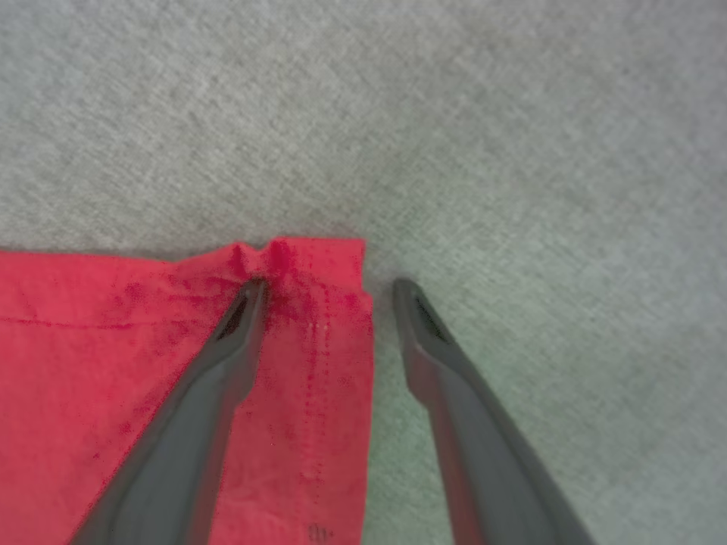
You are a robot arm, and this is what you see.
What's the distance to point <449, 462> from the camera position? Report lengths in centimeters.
Depth: 7.1 cm.
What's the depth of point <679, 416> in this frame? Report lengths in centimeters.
About 12.1 cm.
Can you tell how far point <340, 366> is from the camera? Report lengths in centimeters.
Looks like 9.1 cm.
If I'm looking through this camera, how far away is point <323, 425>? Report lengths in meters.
Roughly 0.095 m.
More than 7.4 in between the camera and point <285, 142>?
no
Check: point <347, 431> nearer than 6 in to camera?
yes
